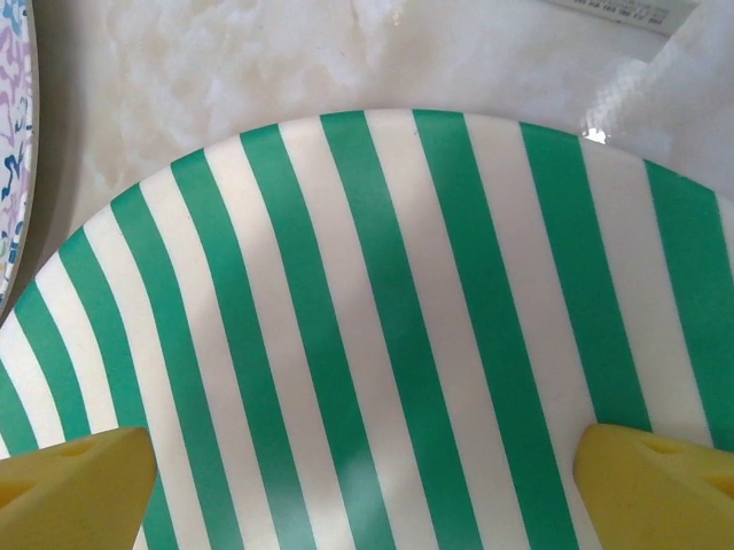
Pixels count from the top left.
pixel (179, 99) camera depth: 0.120 meters
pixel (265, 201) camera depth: 0.103 meters
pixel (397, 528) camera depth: 0.106 meters
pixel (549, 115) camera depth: 0.090 meters
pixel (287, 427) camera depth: 0.110 meters
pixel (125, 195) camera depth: 0.114 meters
